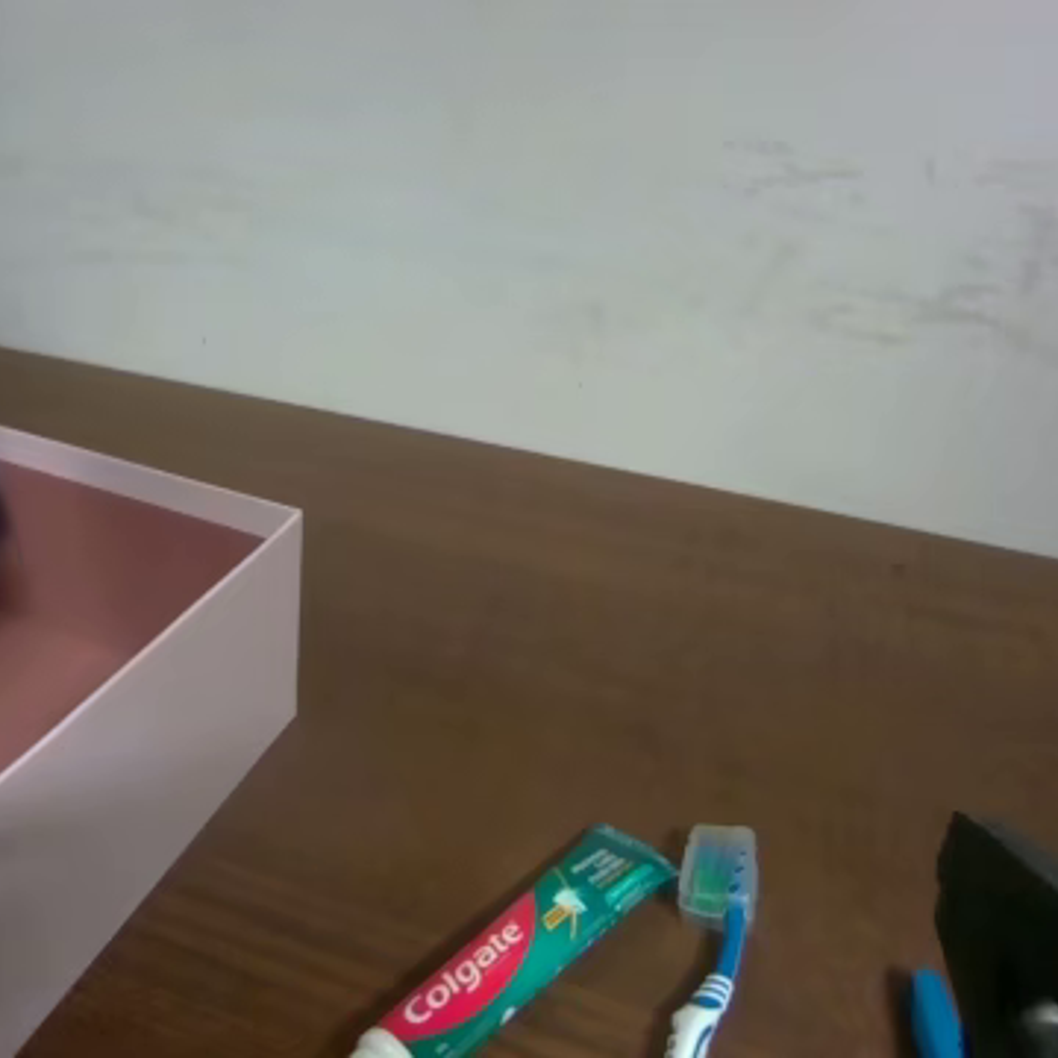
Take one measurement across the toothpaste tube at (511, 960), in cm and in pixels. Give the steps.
Actual size ≈ 2.2 cm
Opposite edges: (486, 932), (539, 992)
Apparent size = √((539 − 486)² + (992 − 932)²) = 80 px
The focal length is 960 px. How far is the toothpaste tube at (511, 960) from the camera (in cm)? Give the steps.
Distance from the camera = focal length × actual size / apparent size = 960 × 2.2 / 80 = 26.4 cm
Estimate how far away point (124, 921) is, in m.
0.289
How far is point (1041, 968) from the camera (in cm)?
7.8
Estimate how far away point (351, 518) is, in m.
0.533
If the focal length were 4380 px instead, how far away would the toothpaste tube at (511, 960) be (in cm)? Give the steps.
Distance from the camera = focal length × actual size / apparent size = 4380 × 2.2 / 80 = 120.5 cm
